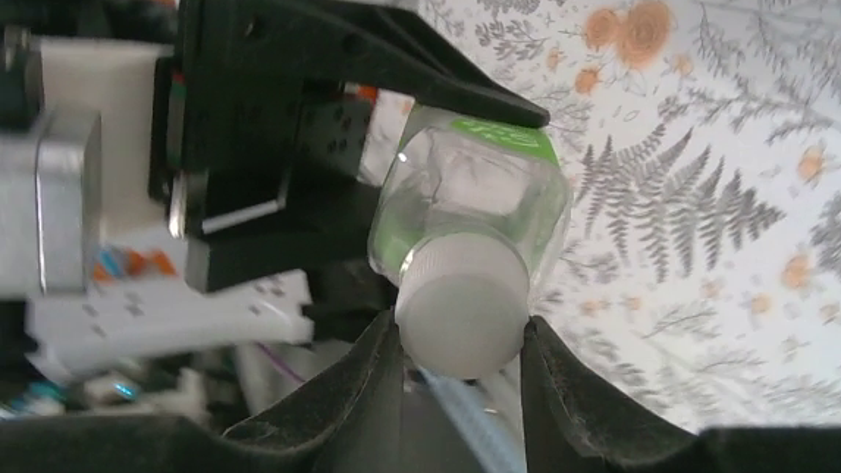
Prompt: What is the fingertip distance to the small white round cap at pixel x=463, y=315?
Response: 1.5 cm

